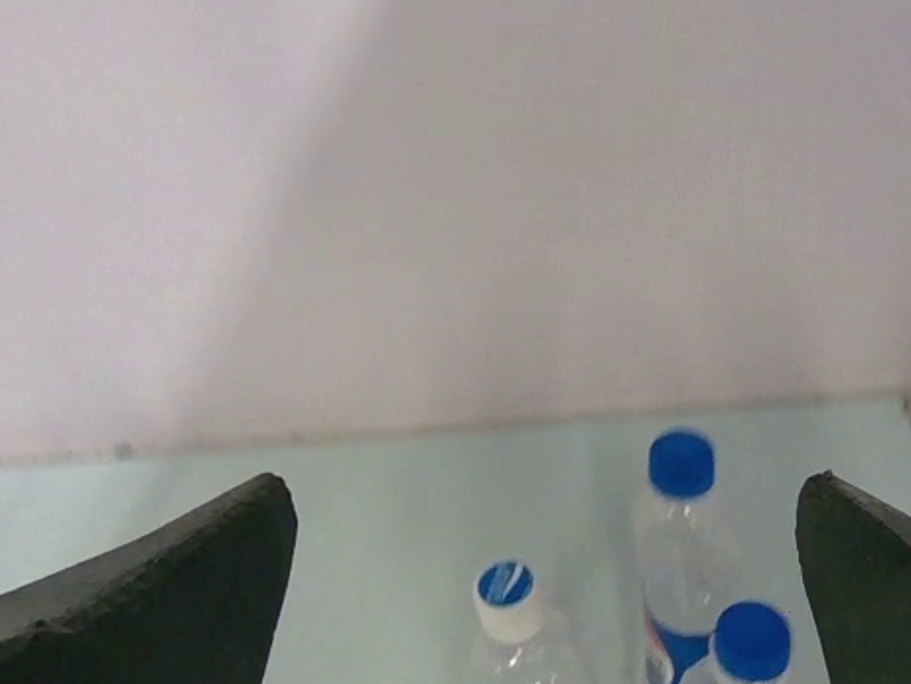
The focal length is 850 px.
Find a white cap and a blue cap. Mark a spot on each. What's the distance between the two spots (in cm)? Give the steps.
White cap: pixel (505, 588), depth ≈ 36.2 cm
Blue cap: pixel (681, 450), depth ≈ 38.5 cm
Offset in the image plane ≈ 9.7 cm
Depth offset = 38.5 − 36.2 = 2.3 cm
Distance = √(offset in the image plane² + depth offset²) = √(9.7² + 2.3²) = 10.0 cm
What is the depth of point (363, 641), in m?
0.612
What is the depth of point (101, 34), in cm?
61.9
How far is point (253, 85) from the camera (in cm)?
63.8
